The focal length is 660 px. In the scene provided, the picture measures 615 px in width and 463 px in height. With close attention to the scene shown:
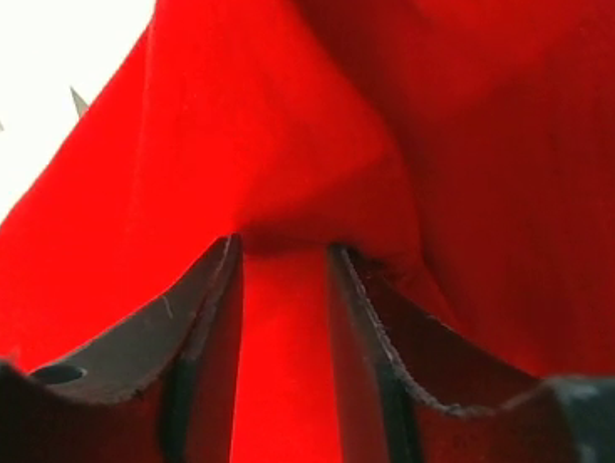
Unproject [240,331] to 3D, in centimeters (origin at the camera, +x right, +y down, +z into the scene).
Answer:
(-1.5, 2.2, 14.8)

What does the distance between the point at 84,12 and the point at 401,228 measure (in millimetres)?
105

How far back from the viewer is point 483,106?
117 mm

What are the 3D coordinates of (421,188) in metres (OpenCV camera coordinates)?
(0.022, -0.008, 0.127)

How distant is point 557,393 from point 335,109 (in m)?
0.098

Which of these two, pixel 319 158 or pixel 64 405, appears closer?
pixel 64 405

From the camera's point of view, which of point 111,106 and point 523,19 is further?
point 111,106

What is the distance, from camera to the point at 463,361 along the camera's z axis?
0.081 meters

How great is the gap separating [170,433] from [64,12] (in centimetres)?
14.5

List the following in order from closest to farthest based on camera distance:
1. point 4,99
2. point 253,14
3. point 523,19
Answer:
point 523,19, point 253,14, point 4,99

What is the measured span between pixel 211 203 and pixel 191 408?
0.079m

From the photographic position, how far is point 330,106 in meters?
0.127

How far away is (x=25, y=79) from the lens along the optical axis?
19.6 centimetres

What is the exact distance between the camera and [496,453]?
44mm

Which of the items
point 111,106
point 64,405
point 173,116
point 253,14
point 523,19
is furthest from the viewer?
point 111,106

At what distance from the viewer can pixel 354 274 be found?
0.390 ft

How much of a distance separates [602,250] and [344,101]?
0.053m

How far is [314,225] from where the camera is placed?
0.456 feet

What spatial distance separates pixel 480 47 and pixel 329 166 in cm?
3.6

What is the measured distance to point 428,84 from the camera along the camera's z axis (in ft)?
0.395

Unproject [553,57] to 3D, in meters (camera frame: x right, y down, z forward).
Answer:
(0.041, -0.029, 0.107)

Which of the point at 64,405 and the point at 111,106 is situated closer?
the point at 64,405

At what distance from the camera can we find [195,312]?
9.9 cm
